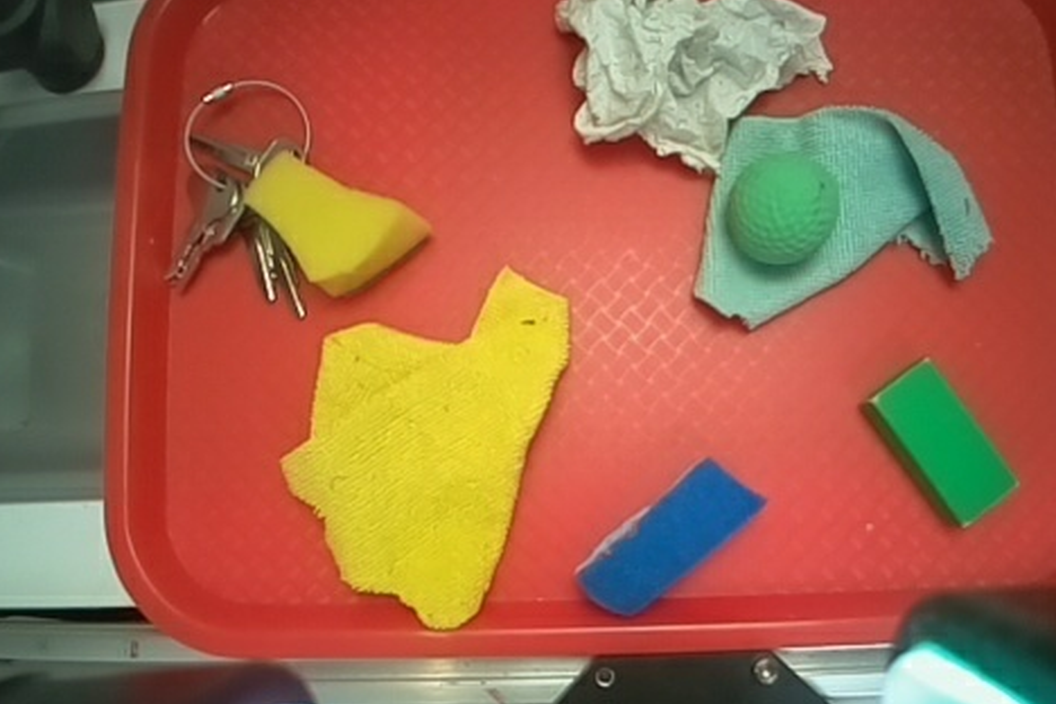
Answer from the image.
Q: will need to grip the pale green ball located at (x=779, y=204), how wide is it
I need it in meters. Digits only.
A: 0.038
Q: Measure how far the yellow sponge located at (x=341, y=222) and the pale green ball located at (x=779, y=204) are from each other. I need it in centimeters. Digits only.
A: 15.9
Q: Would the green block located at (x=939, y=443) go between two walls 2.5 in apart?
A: Yes
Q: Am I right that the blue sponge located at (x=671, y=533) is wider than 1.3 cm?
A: Yes
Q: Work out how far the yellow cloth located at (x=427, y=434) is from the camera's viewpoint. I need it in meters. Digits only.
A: 0.284
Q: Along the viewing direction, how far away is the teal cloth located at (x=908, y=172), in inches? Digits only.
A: 11.2
